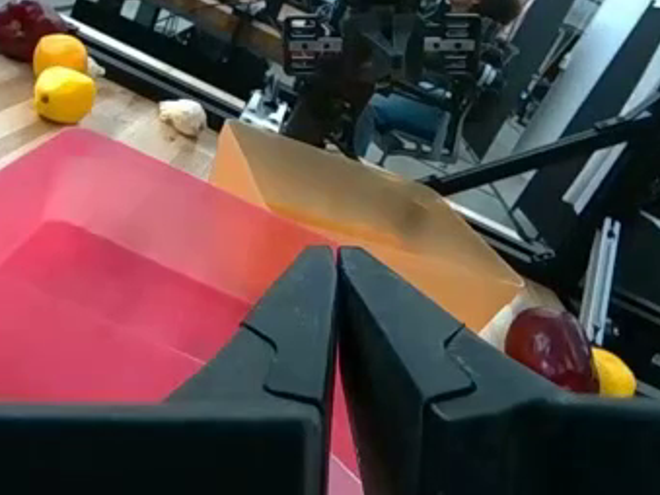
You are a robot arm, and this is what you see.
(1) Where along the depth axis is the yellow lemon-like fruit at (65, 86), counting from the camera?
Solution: 57.2 cm.
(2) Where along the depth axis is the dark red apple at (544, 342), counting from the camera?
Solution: 49.9 cm.
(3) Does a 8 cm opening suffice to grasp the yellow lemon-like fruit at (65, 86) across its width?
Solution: yes
